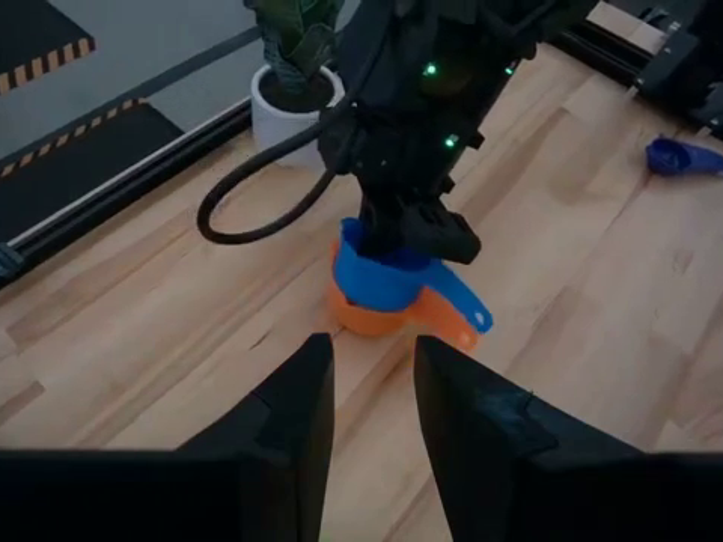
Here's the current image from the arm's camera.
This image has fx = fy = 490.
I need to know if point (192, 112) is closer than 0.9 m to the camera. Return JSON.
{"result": false}
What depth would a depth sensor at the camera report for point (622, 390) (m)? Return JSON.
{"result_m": 0.5}
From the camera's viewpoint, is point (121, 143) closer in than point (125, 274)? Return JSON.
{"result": false}
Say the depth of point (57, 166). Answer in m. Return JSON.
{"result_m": 1.5}
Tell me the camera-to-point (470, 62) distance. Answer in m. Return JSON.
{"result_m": 0.3}
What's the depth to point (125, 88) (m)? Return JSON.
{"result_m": 1.7}
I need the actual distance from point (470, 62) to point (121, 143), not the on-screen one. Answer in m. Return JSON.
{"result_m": 1.6}
